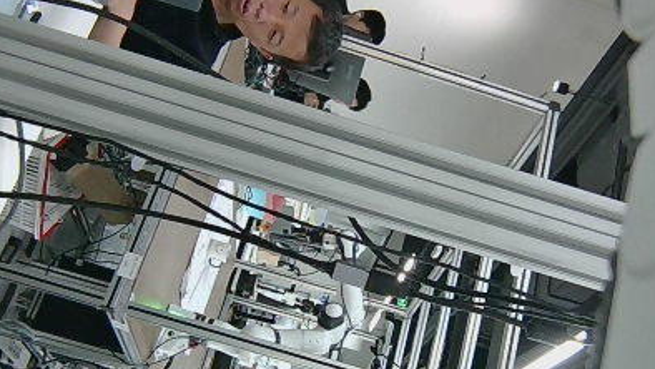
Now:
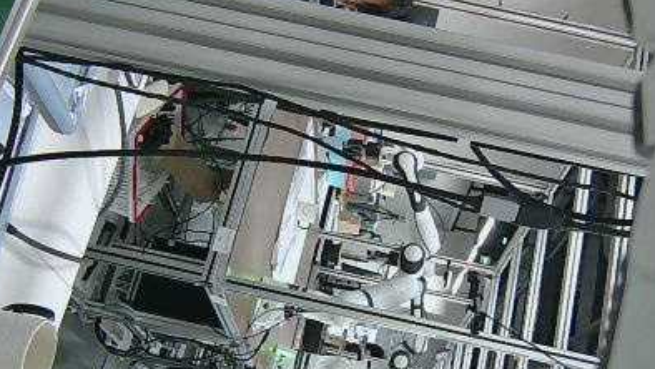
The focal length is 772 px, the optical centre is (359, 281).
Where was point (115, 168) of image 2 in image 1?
[16, 187]
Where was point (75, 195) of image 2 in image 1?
out of view
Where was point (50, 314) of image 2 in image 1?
out of view
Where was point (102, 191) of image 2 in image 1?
out of view
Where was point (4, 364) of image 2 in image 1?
out of view
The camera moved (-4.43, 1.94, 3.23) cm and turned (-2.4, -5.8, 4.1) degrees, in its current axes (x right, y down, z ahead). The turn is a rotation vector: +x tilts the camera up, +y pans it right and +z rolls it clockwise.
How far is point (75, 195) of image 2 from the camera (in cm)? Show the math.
Same point in image 1: out of view, so can't triangulate
Depth ≈ 110.3 cm
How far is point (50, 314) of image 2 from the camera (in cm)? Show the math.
Same point in image 1: out of view, so can't triangulate
Depth ≈ 93.7 cm
